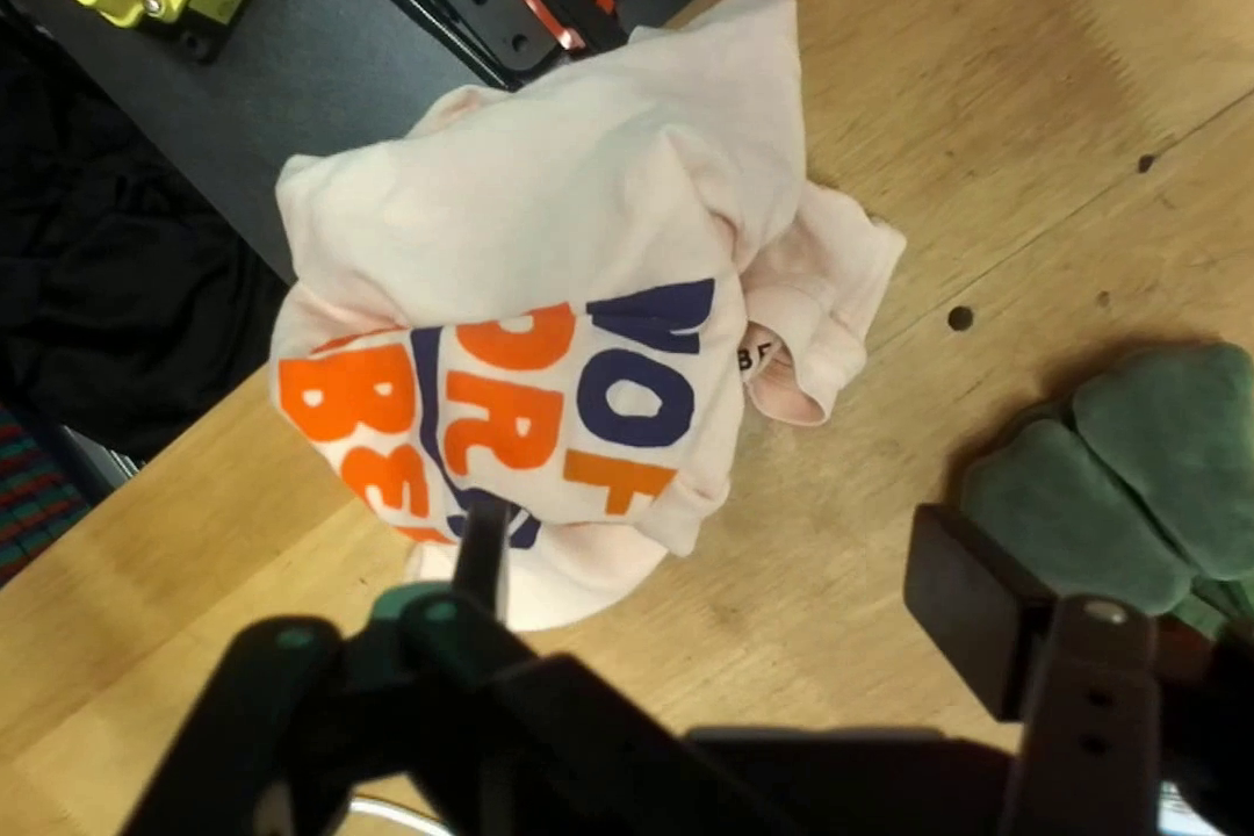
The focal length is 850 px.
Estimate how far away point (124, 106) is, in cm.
41.3
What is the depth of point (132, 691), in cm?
40.8
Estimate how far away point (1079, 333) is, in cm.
31.6
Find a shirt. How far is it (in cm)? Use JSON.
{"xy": [527, 233], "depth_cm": 23.8}
